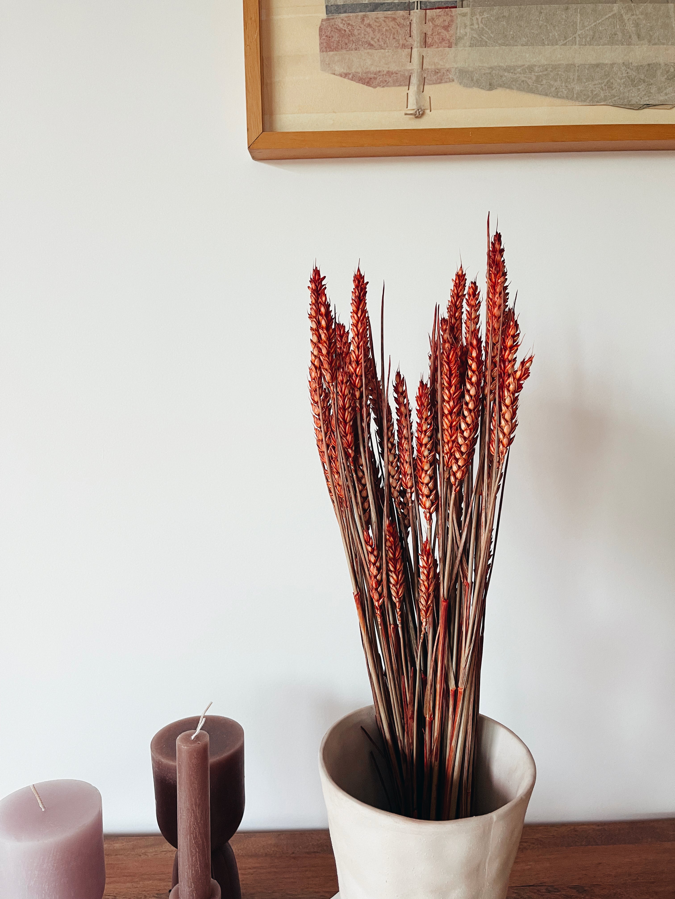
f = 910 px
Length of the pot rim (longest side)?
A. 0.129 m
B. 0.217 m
A. 0.129 m
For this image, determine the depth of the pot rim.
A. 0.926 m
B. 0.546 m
B. 0.546 m
